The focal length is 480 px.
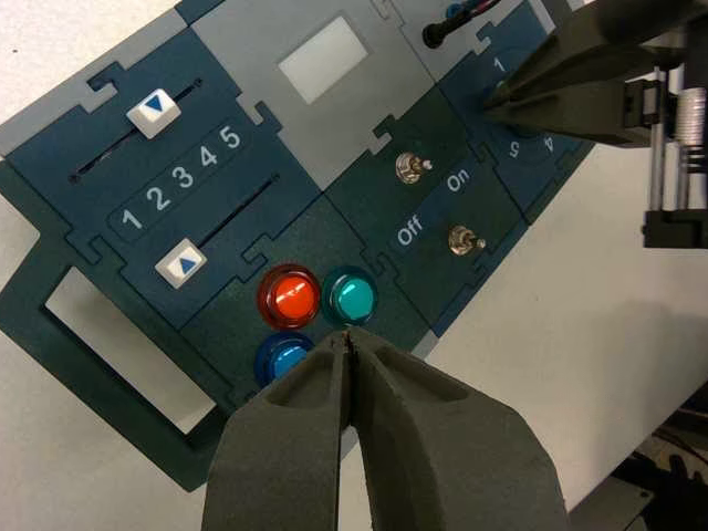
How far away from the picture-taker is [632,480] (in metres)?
0.669

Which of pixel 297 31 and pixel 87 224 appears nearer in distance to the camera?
pixel 87 224

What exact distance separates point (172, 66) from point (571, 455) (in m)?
0.468

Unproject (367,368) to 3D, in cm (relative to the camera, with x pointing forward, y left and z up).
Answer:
(10.9, -0.3, -2.3)

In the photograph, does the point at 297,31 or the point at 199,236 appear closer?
the point at 199,236

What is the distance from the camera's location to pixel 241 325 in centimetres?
22.2

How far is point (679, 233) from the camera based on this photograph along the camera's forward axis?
0.187 m

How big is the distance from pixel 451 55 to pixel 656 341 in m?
0.410

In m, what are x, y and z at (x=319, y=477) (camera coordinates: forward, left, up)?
(0.069, 0.005, -0.031)

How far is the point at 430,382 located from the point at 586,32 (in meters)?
0.179

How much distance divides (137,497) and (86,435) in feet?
0.165

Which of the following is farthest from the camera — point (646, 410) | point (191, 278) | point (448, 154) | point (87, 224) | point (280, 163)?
point (646, 410)

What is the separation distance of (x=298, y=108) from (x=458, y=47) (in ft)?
0.374

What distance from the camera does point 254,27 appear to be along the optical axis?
0.228 metres

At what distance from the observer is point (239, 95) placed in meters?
0.223

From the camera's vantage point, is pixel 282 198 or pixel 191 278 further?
pixel 282 198

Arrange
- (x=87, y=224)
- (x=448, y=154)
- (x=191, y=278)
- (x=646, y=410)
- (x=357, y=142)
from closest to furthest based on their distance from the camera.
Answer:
(x=87, y=224)
(x=191, y=278)
(x=357, y=142)
(x=448, y=154)
(x=646, y=410)

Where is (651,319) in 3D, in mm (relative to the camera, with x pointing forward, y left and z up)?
(523, -308, -56)

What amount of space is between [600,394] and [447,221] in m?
0.313

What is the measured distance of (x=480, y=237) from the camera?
295 millimetres

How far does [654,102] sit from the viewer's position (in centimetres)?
19.4

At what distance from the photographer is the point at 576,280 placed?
46.7 cm

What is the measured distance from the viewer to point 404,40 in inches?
10.63
